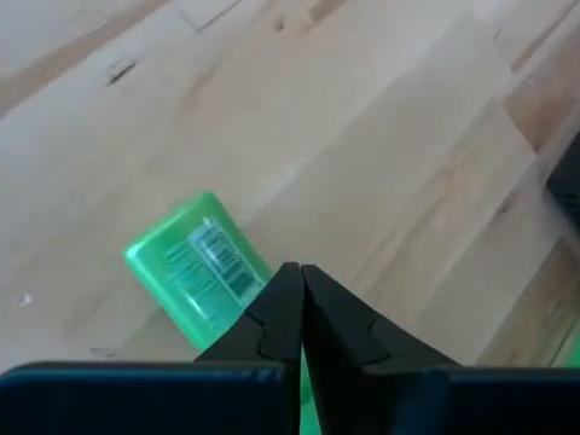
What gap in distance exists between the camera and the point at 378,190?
0.621 ft

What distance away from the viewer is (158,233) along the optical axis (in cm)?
12.4

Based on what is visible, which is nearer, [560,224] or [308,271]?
[308,271]

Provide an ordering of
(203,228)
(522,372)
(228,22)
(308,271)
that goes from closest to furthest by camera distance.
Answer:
(522,372) → (308,271) → (203,228) → (228,22)

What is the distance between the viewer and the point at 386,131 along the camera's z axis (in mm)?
193

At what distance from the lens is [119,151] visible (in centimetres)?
14.3

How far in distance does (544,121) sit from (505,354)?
13.7 cm

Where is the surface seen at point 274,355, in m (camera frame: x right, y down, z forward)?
(-0.002, 0.021, 0.060)

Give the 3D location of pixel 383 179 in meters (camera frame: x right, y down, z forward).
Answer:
(0.044, -0.018, 0.191)

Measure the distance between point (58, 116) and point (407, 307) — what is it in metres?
0.170

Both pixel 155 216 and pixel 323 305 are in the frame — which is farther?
pixel 155 216

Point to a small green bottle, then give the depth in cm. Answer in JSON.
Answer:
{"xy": [193, 273], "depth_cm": 12.7}

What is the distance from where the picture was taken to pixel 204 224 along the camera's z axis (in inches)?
5.11

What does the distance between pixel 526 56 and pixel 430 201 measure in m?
0.116

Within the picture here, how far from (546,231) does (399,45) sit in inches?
5.39

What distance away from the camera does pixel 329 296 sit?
3.32 inches

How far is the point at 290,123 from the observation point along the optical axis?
173 mm

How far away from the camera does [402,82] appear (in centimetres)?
20.0
